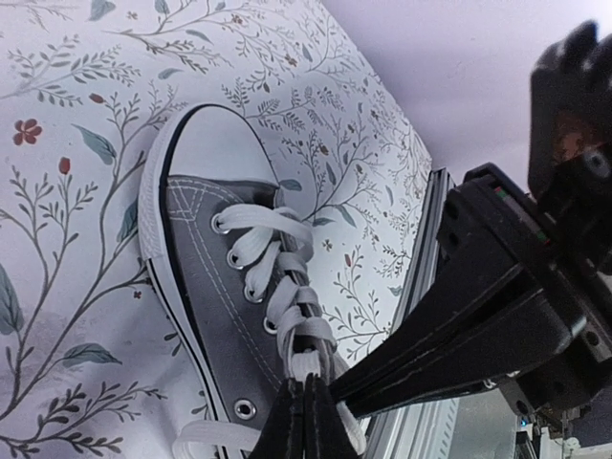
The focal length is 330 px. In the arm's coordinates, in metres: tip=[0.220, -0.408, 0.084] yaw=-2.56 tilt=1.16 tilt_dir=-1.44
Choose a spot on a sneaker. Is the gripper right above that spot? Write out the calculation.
Sneaker: at (226, 252)
Where the gripper would land: (238, 389)
Gap right in the picture: about -0.014 m
Gap up in the picture: about 0.055 m
Picture right, in the arm's axes = (cos(yaw), sin(yaw)) = (cos(-2.56), sin(-2.56)) = (-0.836, -0.549)
Picture up, in the arm's axes = (-sin(yaw), cos(yaw)) = (0.549, -0.836)
Move = gap right * picture right + gap up * picture up = -0.014 * (-0.836, -0.549) + 0.055 * (0.549, -0.836) = (0.042, -0.038) m
Target = tip + move = (0.220, -0.408) + (0.042, -0.038) = (0.262, -0.446) m
Distance to move = sqrt(0.042^2 + (-0.038)^2) = 0.057 m
Lined up (within 0.02 m)? 0.057 >= 0.02, so no
